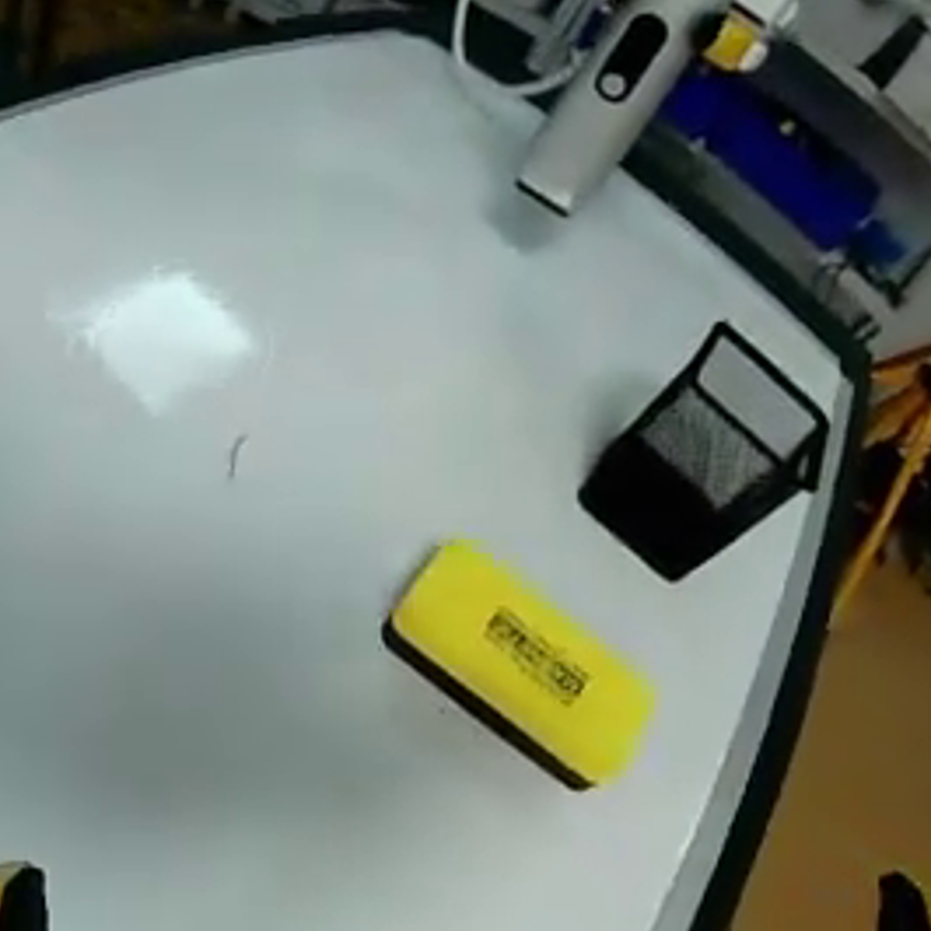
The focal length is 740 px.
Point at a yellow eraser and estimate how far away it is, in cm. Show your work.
Pixel: (470, 624)
Opposite edges: (413, 582), (635, 752)
Size in pixels = √((635 - 413)² + (752 - 582)²) = 280 px
Physical size ≈ 11.1 cm
Distance = focal length × physical size / size in pixels = 740 × 11.1 / 280 = 29.3 cm
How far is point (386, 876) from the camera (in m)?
0.244
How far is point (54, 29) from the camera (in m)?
1.232
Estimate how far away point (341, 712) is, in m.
0.268
